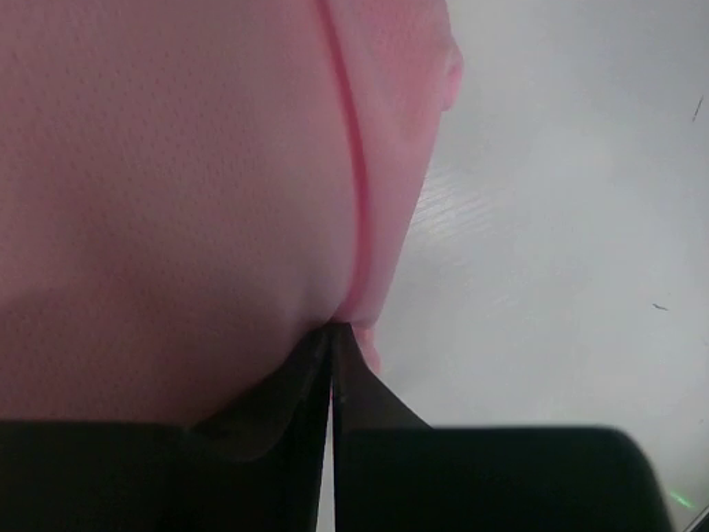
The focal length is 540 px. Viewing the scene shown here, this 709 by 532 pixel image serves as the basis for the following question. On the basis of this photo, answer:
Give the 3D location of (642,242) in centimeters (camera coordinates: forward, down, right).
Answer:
(23.8, -1.0, 12.7)

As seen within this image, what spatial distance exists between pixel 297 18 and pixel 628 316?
208mm

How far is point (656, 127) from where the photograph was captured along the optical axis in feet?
0.71

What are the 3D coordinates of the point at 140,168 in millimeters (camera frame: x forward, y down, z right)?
(112, -20, -45)

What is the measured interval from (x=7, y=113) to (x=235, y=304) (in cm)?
6.2

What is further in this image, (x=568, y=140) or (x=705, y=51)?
(x=705, y=51)

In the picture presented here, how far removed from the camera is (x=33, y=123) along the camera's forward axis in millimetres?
100

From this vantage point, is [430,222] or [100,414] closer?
[100,414]

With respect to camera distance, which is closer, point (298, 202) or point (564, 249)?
point (298, 202)

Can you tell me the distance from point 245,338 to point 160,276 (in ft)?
0.09

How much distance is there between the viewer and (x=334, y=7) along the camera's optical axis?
12.4cm

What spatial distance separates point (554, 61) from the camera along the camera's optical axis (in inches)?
6.81

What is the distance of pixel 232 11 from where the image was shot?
0.371ft

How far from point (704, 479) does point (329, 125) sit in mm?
415

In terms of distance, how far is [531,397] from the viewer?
0.744 feet

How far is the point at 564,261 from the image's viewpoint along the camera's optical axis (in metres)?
0.21

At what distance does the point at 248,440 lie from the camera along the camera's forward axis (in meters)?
0.07

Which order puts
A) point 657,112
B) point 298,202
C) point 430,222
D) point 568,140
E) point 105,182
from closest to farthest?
point 105,182 < point 298,202 < point 430,222 < point 568,140 < point 657,112

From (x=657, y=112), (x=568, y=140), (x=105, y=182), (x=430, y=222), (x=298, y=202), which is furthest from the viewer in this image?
(x=657, y=112)

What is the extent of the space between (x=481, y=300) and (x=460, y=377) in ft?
0.10

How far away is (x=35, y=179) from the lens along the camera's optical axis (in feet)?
0.34

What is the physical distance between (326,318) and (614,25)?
0.462ft

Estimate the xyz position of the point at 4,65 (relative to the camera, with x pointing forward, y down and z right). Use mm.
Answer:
(95, -36, -62)
